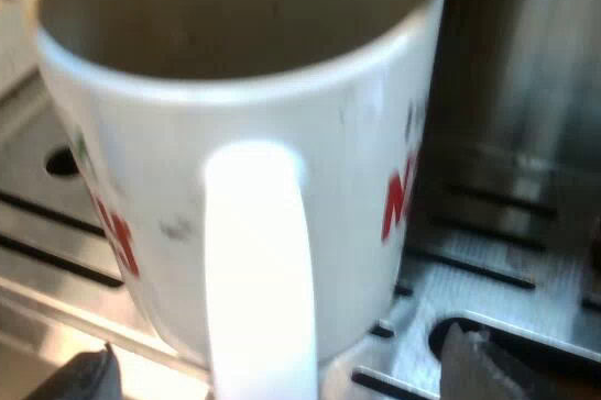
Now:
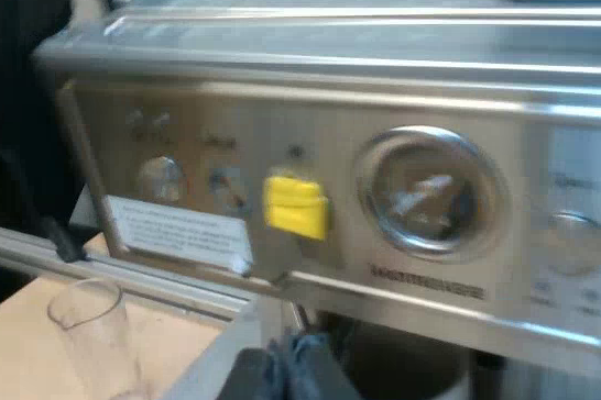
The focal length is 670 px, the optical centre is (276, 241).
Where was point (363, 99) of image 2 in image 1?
out of view
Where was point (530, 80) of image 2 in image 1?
out of view
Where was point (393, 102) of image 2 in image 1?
out of view
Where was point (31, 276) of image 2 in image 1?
out of view
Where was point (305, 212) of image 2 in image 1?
out of view
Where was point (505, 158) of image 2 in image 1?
out of view
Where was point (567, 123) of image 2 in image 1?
out of view
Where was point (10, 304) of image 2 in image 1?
out of view
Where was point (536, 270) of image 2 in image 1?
out of view
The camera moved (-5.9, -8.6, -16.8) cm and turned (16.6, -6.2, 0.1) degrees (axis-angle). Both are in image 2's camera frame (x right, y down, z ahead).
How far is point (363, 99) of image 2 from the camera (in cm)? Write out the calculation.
Same point in image 1: out of view, so can't triangulate
Estimated depth ≈ 20.2 cm
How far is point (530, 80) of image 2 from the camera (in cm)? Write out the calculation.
Same point in image 1: out of view, so can't triangulate
Estimated depth ≈ 17.9 cm
